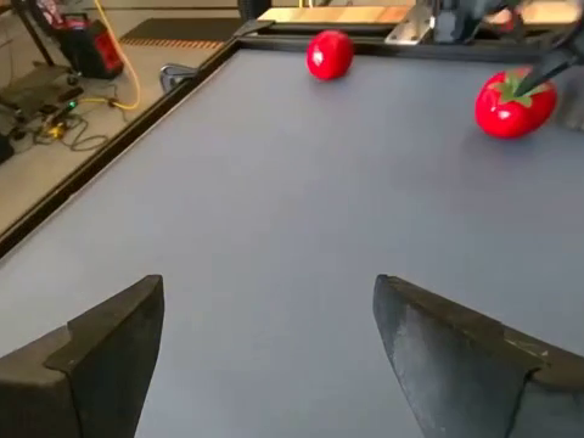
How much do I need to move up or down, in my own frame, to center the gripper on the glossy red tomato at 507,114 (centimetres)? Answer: 2.4 up
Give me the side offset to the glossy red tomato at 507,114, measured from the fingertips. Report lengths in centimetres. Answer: 26.4 right
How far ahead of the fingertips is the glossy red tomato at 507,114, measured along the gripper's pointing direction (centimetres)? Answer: 31.1
